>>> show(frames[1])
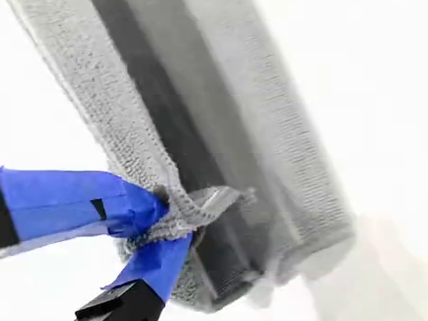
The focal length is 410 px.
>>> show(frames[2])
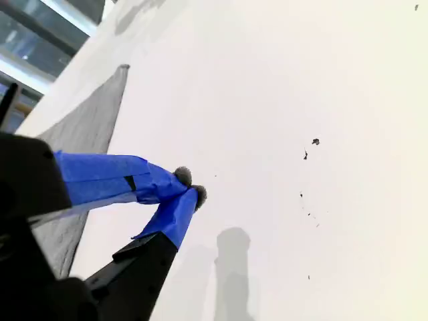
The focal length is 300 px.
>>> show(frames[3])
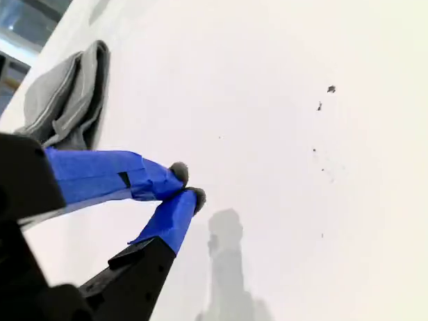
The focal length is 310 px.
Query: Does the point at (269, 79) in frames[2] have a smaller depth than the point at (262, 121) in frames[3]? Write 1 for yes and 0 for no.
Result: 0
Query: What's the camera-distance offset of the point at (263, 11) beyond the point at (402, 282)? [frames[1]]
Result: around 3.3 cm
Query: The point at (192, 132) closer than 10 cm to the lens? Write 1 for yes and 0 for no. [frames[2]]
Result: 0
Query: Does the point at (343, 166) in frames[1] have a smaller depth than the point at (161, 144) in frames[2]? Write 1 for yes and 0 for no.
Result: 1
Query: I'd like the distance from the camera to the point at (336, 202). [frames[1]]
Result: around 15.9 cm
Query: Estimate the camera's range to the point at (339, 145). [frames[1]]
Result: around 16.2 cm
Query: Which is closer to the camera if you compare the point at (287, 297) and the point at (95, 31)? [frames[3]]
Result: the point at (287, 297)
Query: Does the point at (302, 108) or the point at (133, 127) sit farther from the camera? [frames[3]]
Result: the point at (133, 127)
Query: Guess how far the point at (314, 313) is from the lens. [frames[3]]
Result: around 11.5 cm
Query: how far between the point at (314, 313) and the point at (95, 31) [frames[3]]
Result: around 52.0 cm
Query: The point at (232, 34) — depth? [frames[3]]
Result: around 21.8 cm
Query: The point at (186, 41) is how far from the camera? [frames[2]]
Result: around 33.6 cm
